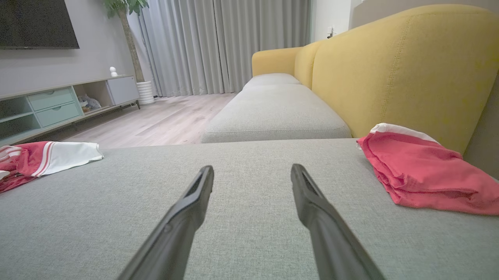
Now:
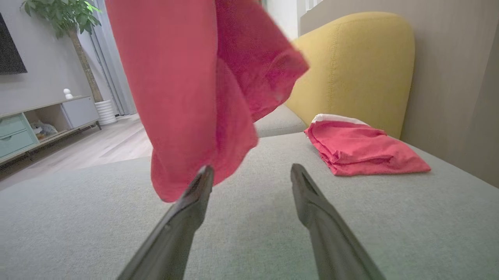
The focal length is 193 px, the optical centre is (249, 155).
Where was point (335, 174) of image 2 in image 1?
[396, 203]
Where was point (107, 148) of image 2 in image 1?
[143, 128]
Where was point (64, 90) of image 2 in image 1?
[110, 68]
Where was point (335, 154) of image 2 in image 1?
[399, 177]
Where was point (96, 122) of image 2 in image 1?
[136, 101]
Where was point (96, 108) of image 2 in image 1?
[137, 88]
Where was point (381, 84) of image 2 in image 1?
[452, 92]
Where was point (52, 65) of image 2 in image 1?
[101, 43]
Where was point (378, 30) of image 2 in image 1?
[459, 28]
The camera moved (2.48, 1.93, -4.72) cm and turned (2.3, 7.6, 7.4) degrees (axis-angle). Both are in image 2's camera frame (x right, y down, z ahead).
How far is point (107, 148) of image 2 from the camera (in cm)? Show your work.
In image 1: (143, 128)
Lens distortion: small
With the camera's turn undone = (143, 128) rotated by (-2.3, -7.6, -7.4) degrees = (105, 151)
Disparity in y = 151 - 148 = 3 px, too small to triangulate
Depth ≈ 188.5 cm
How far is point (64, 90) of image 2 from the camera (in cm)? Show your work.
In image 1: (110, 68)
Lens distortion: too large to triangulate
Depth ≈ 241.9 cm
